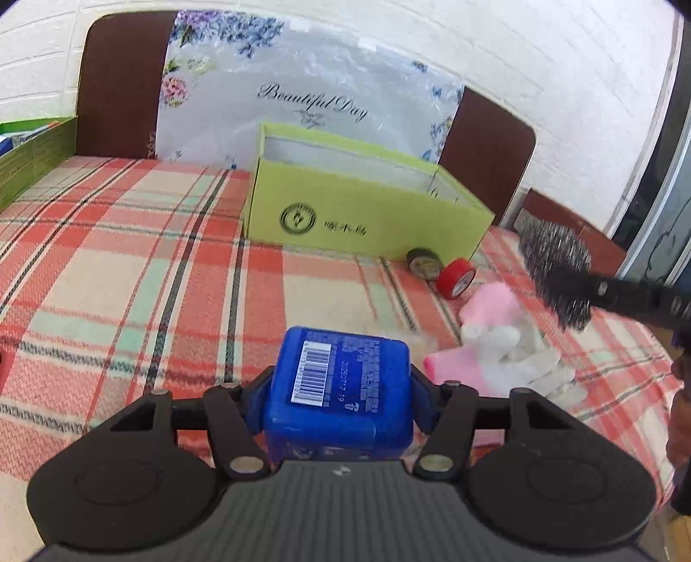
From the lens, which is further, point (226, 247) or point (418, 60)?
point (418, 60)

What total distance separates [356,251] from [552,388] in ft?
0.815

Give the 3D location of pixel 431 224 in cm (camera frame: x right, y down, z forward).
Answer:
(9.9, -7.5, 34.0)

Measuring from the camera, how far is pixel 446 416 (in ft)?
0.263

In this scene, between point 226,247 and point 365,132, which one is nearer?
point 226,247

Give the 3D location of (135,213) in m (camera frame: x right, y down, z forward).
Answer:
(-0.223, -0.086, 0.290)

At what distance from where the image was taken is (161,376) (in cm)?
17.1

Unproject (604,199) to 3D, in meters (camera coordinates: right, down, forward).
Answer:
(0.769, -0.273, 0.673)

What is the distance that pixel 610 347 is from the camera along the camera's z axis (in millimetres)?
395

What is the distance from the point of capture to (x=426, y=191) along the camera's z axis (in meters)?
0.481

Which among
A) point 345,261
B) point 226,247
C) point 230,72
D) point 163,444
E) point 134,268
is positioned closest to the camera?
point 163,444

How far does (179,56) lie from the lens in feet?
1.085

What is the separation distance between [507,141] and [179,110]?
0.587 m

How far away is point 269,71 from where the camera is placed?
1.254 feet

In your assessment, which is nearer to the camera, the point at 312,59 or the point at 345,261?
the point at 345,261

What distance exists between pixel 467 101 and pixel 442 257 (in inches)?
12.60

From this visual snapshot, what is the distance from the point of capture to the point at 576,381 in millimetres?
296

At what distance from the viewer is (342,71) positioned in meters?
0.402

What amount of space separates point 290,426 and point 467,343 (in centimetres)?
21.4

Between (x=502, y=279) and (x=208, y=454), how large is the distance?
0.433 metres

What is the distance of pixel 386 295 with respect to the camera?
308mm

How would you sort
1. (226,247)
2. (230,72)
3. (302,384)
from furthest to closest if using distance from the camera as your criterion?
(230,72)
(226,247)
(302,384)

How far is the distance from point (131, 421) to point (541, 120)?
0.770m
